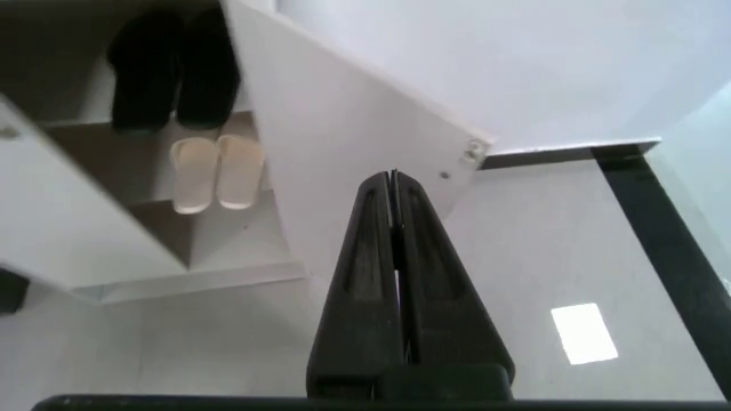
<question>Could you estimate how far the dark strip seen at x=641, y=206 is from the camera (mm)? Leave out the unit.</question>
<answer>1320</answer>
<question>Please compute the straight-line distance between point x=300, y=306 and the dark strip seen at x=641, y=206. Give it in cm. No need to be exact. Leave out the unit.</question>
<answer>125</answer>
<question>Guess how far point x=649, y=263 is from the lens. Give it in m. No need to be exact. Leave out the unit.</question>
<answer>1.23</answer>
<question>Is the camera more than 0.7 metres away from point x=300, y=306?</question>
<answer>Yes.</answer>
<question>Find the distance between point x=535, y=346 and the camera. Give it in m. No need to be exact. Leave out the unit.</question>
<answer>1.09</answer>
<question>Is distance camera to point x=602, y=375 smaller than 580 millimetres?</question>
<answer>No.</answer>
